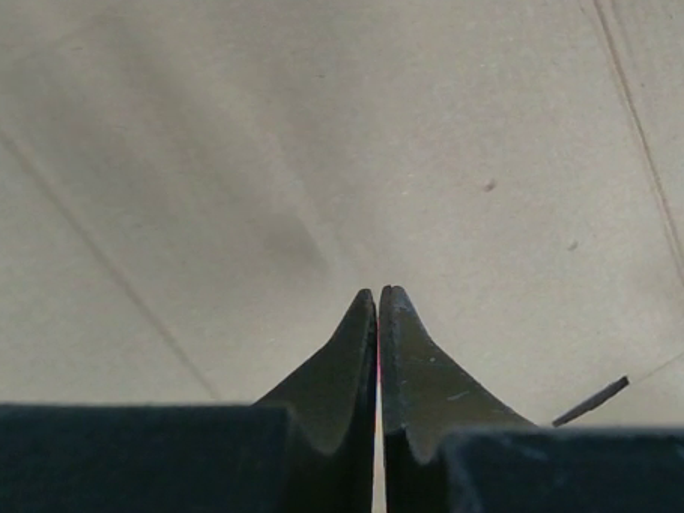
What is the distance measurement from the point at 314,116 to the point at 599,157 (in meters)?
0.085

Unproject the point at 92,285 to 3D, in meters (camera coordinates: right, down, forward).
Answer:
(-0.063, 0.007, 0.169)

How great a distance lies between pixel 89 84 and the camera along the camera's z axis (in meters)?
0.150

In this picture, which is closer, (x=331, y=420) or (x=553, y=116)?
(x=331, y=420)

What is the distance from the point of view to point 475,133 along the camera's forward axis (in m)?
0.174

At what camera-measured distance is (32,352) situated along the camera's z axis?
17.2 cm

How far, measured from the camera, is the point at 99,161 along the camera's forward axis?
0.157 m

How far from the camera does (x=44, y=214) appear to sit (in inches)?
6.29

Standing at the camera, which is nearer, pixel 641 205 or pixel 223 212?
pixel 223 212

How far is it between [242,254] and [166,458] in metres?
0.142

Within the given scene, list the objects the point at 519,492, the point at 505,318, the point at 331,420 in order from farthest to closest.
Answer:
the point at 505,318 > the point at 331,420 > the point at 519,492

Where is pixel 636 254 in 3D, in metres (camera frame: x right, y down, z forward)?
(0.094, -0.001, 0.201)

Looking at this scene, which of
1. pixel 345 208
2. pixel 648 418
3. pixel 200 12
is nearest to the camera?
pixel 200 12

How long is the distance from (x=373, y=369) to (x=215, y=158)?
0.269 ft

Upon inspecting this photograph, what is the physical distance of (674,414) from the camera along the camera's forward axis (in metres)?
0.232

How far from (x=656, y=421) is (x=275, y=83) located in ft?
0.591

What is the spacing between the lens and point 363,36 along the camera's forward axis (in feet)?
0.520

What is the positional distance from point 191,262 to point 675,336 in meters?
0.163

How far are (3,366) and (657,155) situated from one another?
0.192m

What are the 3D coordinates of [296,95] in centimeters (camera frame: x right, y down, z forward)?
(-1.1, -4.0, 16.1)

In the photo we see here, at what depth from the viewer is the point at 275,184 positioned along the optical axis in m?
0.169

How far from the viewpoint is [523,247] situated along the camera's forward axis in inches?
7.53
